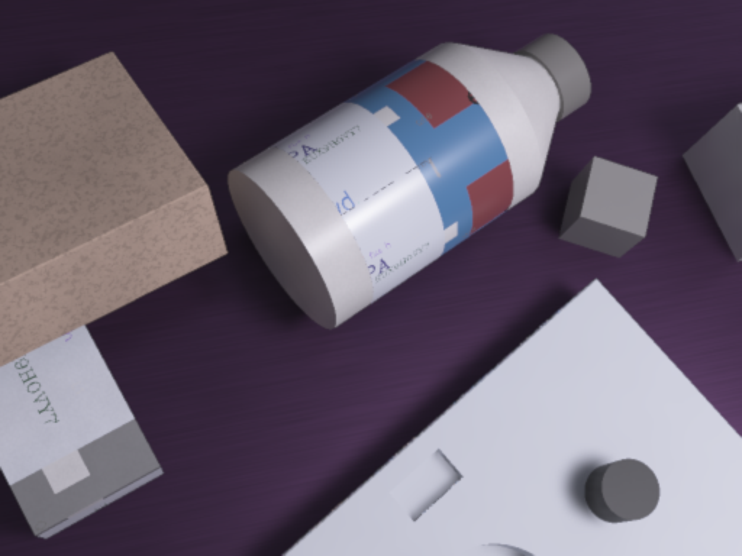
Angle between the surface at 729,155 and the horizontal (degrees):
90
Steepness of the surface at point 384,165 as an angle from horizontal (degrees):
4
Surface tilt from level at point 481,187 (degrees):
49
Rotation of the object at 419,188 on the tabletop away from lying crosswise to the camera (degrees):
36
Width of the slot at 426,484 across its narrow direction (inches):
0.5
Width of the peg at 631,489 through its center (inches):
0.8
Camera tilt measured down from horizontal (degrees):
71
